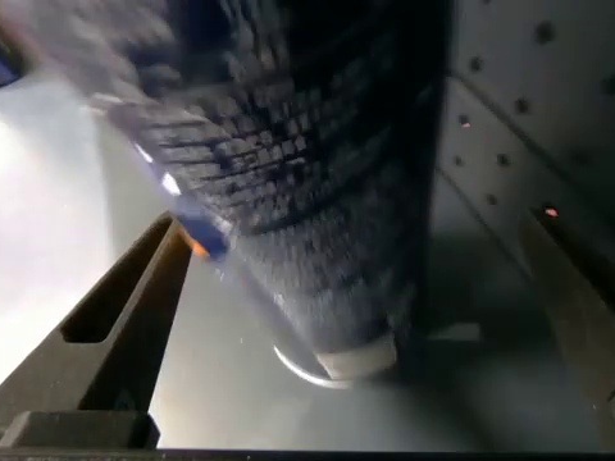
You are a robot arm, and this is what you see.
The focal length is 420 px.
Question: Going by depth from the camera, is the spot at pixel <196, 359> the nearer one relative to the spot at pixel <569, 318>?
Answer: no

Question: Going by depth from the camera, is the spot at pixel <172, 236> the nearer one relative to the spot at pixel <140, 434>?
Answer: no

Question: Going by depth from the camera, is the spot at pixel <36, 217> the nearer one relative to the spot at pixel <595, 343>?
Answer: no

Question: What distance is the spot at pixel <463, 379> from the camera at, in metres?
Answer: 0.155 metres

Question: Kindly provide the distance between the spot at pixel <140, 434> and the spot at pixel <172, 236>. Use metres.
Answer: 0.050 metres

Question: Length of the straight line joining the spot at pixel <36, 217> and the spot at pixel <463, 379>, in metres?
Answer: 0.237 metres

